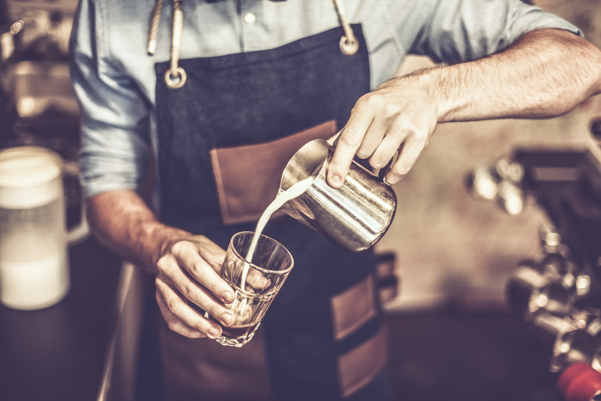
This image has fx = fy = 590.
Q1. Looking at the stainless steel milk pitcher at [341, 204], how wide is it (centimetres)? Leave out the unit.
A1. 6.2

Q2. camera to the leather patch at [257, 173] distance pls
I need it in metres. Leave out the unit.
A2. 0.582

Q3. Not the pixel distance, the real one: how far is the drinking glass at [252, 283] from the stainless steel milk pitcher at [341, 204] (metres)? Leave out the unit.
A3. 0.093

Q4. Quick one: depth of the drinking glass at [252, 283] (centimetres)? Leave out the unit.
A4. 45.9

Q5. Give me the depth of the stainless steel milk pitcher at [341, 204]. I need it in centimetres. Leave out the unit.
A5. 45.9

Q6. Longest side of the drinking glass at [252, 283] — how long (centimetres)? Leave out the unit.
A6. 9.3

